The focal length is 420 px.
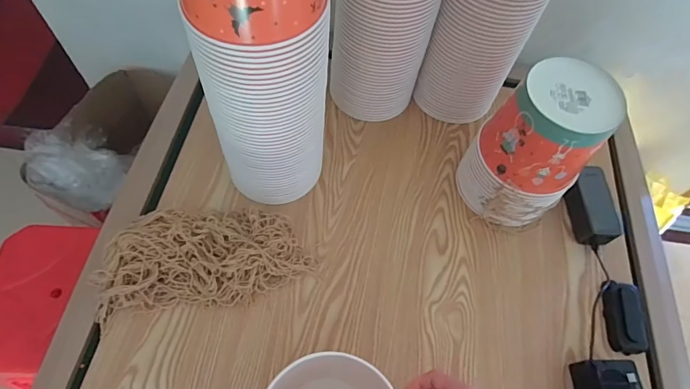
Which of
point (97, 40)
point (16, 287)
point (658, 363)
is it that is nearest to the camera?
point (658, 363)

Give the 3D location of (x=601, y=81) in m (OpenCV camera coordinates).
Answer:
(0.348, -0.153, 0.577)

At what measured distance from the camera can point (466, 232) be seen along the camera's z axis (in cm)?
70.8

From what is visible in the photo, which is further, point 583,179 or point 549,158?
point 583,179

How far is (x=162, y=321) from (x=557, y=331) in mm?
596

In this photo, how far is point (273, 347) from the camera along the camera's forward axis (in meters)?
0.60

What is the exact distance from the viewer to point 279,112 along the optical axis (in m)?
0.52

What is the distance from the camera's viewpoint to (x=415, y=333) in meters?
0.63

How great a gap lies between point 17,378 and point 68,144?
0.52m

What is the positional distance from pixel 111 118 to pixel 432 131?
0.92 metres

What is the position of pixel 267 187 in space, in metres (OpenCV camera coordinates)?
(-0.125, -0.012, 0.662)

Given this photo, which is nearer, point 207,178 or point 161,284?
point 161,284

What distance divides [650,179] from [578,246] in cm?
59.4

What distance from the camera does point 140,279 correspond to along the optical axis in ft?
1.94

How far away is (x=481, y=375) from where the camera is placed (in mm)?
603

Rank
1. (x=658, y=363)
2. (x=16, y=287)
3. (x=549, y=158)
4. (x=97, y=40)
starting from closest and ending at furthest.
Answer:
(x=549, y=158), (x=658, y=363), (x=16, y=287), (x=97, y=40)

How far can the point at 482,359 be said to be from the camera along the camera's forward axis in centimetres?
61.3

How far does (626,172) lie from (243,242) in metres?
0.73

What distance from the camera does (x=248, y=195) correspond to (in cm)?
69.9

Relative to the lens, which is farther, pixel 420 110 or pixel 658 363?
pixel 420 110

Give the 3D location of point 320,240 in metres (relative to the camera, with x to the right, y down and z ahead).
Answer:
(-0.041, 0.075, 0.684)

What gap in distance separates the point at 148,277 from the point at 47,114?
1.58 m

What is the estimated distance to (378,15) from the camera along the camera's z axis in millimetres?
627
